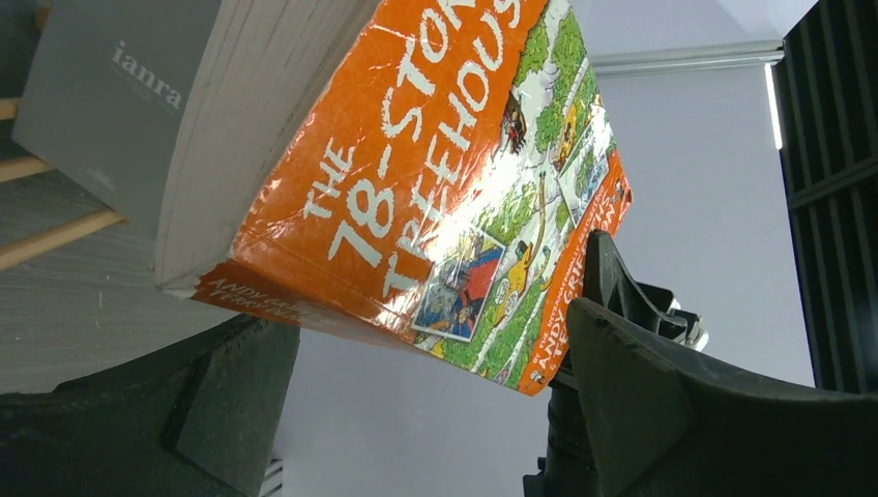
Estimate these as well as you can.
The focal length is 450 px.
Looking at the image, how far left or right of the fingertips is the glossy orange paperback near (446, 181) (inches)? 0.2 inches right
